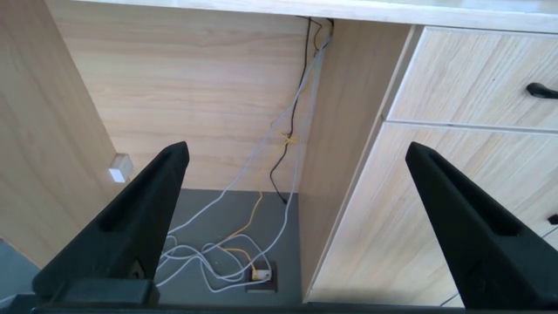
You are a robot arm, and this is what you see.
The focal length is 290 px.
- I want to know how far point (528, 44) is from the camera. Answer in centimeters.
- 33.5 cm
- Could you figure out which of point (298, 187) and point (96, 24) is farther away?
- Point (298, 187)
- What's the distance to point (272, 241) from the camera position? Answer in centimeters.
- 115.7 cm
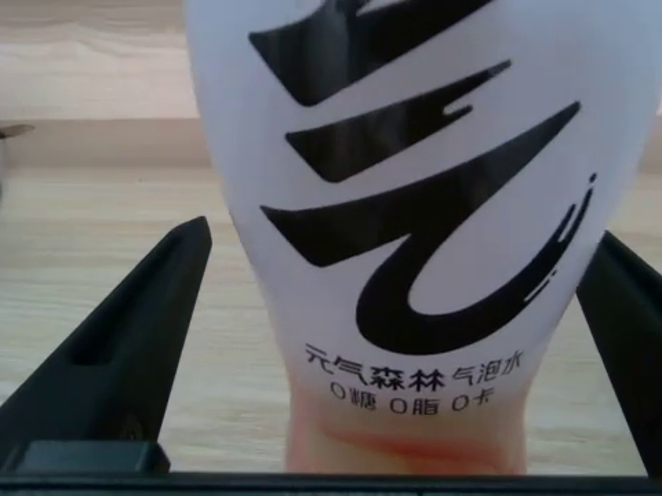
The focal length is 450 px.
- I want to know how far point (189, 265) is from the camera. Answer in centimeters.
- 10.7 cm
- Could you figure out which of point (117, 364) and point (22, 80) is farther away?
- Point (22, 80)
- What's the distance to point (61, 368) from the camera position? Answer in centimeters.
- 7.6 cm
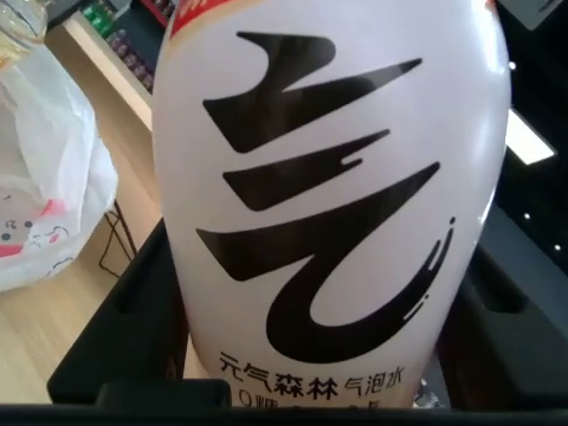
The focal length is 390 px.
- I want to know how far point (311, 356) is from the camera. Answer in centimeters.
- 7.5 cm
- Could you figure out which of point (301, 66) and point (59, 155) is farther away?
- Point (59, 155)
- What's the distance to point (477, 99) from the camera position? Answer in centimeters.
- 6.3 cm
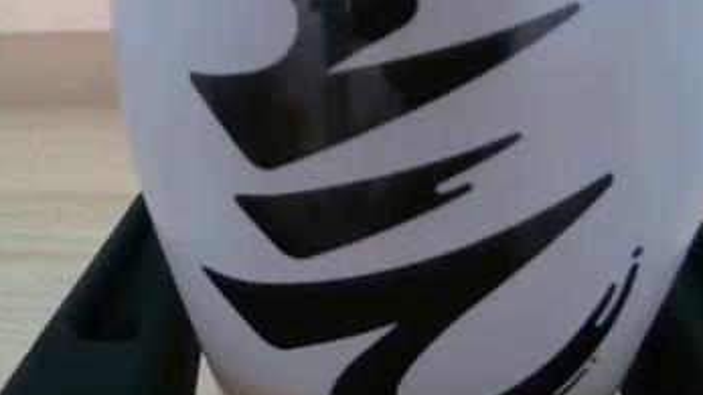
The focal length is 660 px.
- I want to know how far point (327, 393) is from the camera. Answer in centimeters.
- 7.7 cm
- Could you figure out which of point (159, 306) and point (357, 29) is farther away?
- Point (159, 306)
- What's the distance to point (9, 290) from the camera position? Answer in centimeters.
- 26.8 cm
